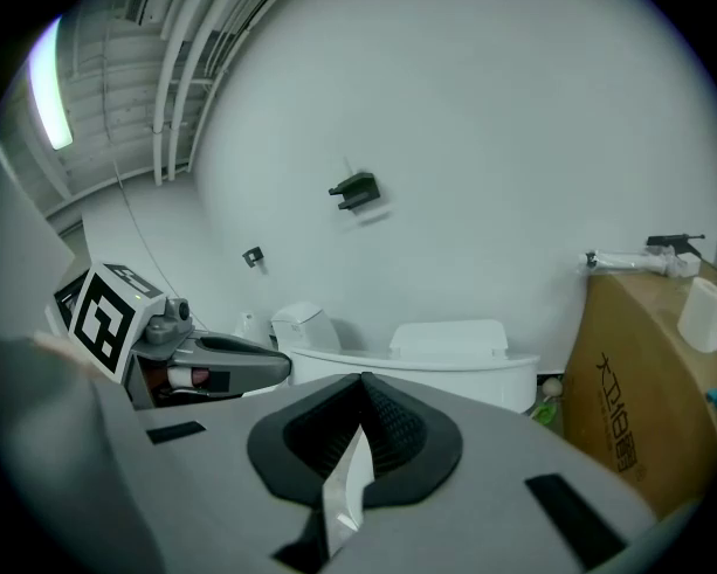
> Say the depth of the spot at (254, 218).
About 46.2 inches.
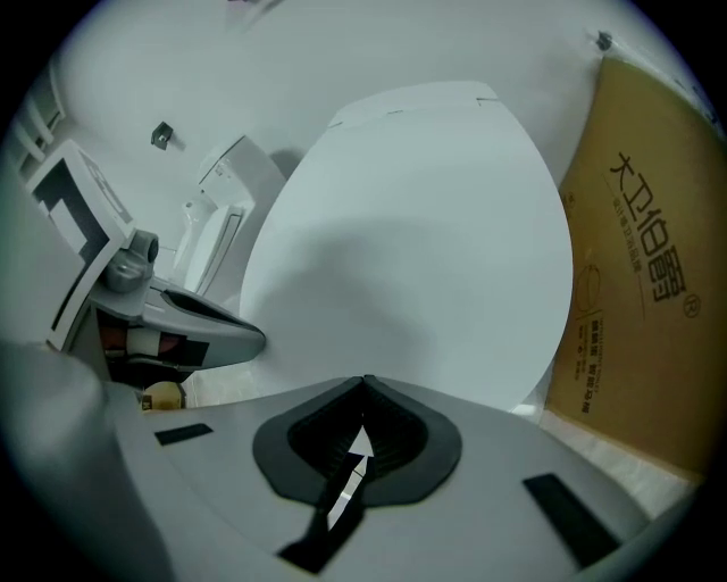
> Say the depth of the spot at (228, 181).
About 20.6 inches.
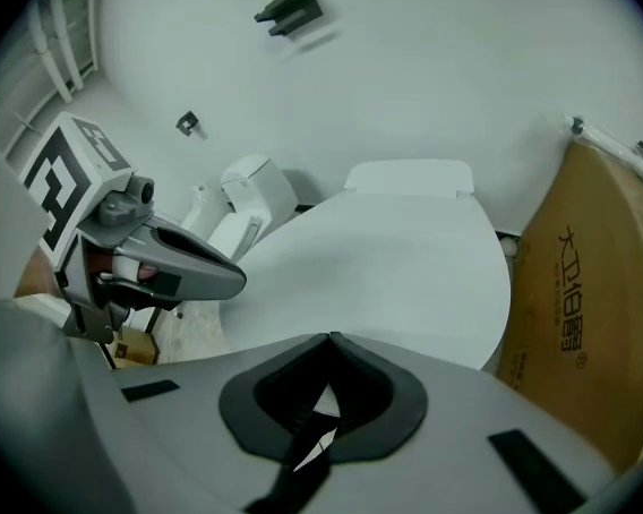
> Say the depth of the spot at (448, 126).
About 15.1 inches.
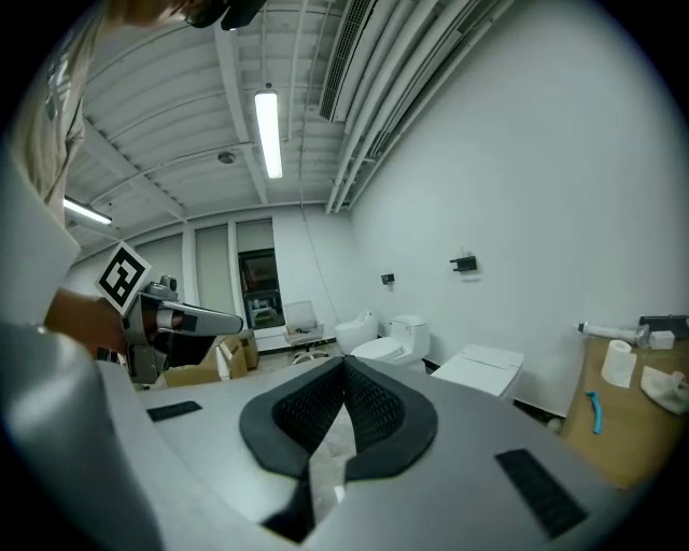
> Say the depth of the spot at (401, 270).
About 73.3 inches.
